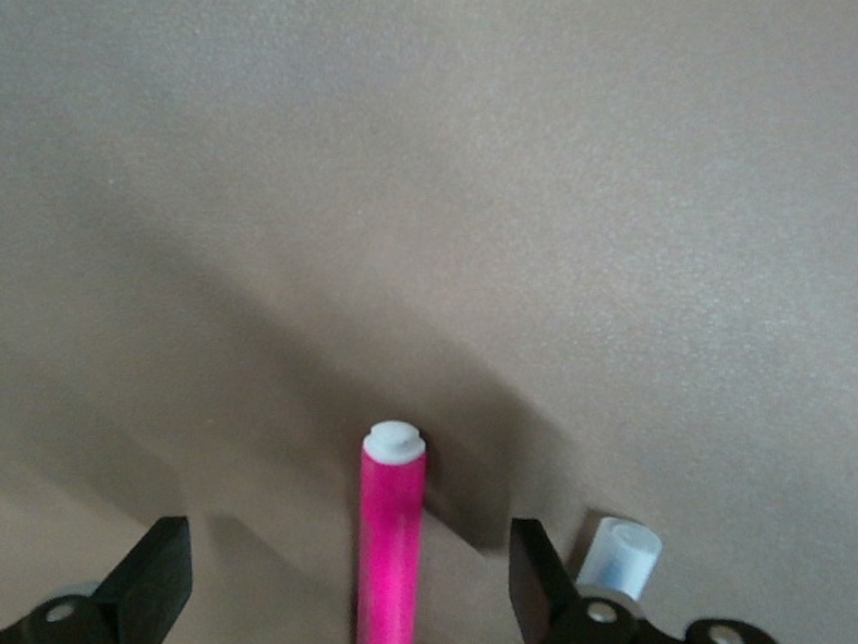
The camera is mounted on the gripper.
Fingertips: closer than 0.03 m to the pink marker located at (391,574)? True or false?
Answer: True
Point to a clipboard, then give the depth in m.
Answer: I can't tell, because I don't see any clipboard.
